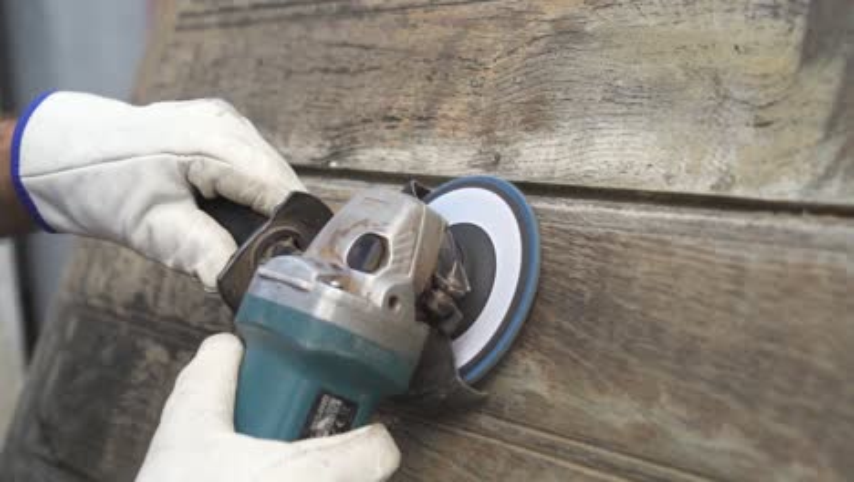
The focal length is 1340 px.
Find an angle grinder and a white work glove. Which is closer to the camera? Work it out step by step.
Angle grinder: pixel (376, 302), depth: about 64.4 cm
White work glove: pixel (145, 172), depth: about 76.9 cm
Depths: 64.4 < 76.9
Closer to the camera: angle grinder
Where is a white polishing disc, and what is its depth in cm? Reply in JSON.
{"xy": [508, 265], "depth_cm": 71.2}
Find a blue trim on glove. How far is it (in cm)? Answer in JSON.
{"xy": [17, 163], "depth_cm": 81.8}
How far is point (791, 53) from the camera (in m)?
0.654
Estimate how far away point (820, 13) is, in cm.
64.9
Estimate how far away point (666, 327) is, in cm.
65.5
